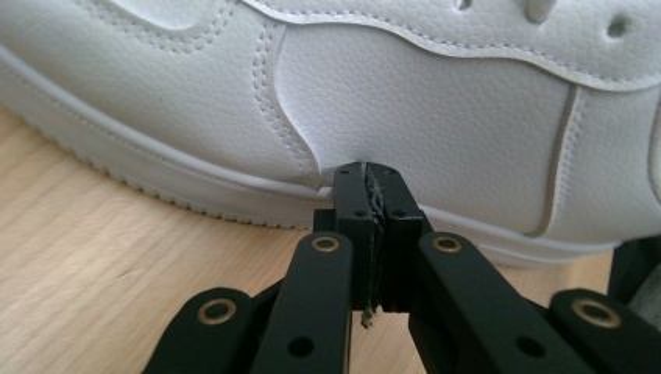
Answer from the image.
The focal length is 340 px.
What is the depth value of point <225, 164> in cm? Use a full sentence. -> Point <225, 164> is at a depth of 10.5 centimeters.
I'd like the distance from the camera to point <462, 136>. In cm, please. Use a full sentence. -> Point <462, 136> appears at a camera distance of 10.7 centimeters.
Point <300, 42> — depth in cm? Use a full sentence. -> The estimated depth of point <300, 42> from the camera is 9.2 centimeters.
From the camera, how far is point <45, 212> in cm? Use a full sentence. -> From the look of it, point <45, 212> is 10.1 centimeters from the camera.
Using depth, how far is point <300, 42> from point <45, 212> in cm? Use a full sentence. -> The 3D distance between point <300, 42> and point <45, 212> comes to 9.1 centimeters.
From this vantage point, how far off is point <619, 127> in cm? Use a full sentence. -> From where the picture was taken, point <619, 127> is about 10.2 centimeters away.
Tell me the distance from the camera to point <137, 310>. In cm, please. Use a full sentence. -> In this image, the depth of point <137, 310> is roughly 10.1 centimeters.
